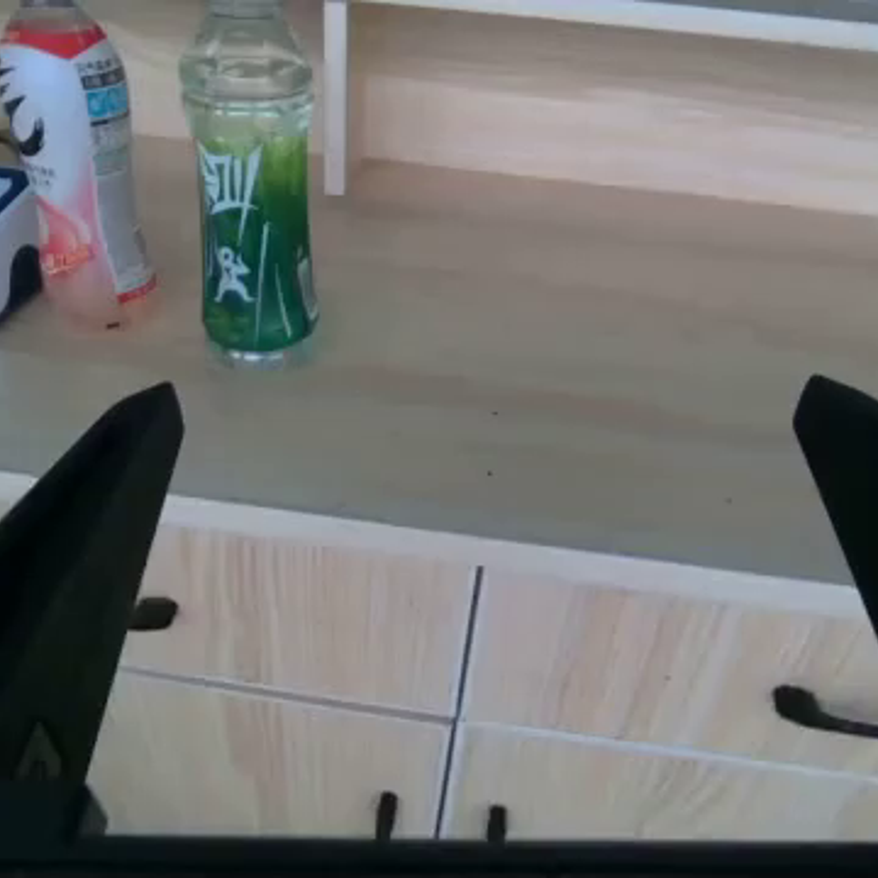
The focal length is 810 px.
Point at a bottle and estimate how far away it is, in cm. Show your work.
Location: (57, 62)
Edges: (29, 172), (129, 150)
Apparent size = √((129 − 29)² + (172 − 150)²) = 102 px
Physical size ≈ 5.5 cm
Depth = focal length × physical size ÷ apparent size = 810 × 5.5 ÷ 102 = 43.7 cm
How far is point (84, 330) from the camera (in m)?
0.51
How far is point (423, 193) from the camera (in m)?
0.71
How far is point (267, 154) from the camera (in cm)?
40.1
